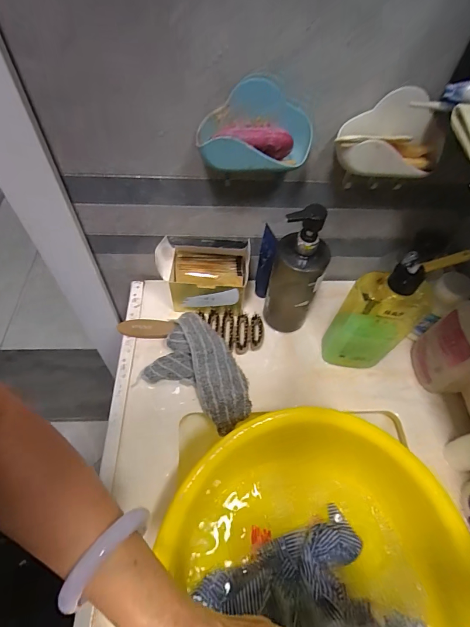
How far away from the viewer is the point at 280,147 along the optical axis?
1.161 ft

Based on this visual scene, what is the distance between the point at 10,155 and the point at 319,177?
360 millimetres

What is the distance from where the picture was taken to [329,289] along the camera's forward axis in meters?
0.574

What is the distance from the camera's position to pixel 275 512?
45.6 centimetres

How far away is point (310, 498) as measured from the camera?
465mm

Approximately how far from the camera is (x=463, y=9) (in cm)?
29.1

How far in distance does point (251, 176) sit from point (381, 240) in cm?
23.4

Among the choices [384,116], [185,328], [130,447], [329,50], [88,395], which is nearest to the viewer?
[329,50]

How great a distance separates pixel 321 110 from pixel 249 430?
361 mm

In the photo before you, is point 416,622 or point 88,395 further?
point 88,395

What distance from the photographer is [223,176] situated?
42.0 cm

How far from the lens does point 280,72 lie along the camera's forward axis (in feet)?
1.101

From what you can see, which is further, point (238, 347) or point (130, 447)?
point (238, 347)

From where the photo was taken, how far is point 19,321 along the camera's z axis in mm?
1317

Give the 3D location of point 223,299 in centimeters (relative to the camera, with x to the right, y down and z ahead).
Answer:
(-1.8, -2.1, 50.4)

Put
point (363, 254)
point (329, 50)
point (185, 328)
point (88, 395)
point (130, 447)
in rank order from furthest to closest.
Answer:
point (88, 395), point (363, 254), point (185, 328), point (130, 447), point (329, 50)

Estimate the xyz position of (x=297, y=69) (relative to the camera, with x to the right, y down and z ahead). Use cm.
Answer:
(6.1, -23.7, 33.4)

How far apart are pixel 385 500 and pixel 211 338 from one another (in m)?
0.303

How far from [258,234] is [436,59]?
26.9 cm

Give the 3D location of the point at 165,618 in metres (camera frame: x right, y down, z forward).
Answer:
(-0.041, 0.179, 0.201)

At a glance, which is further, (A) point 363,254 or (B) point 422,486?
(A) point 363,254

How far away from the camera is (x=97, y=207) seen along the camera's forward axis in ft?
1.487

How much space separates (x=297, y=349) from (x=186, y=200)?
0.261m
